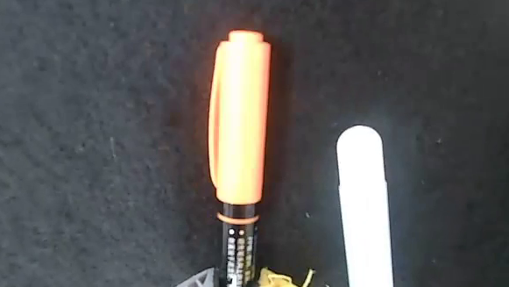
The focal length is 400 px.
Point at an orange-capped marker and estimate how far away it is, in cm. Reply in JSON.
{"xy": [238, 127], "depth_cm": 11.6}
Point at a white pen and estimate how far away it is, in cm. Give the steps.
Pixel: (367, 224)
Endpoints: (345, 256), (391, 253)
Apparent span = √((391 − 345)² + (256 − 253)²) = 46 px
Actual span ≈ 1.5 cm
Depth = focal length × actual span / apparent span = 400 × 1.5 / 46 = 13.0 cm
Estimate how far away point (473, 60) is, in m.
0.110
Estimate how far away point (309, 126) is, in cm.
12.0
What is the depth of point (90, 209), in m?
0.135
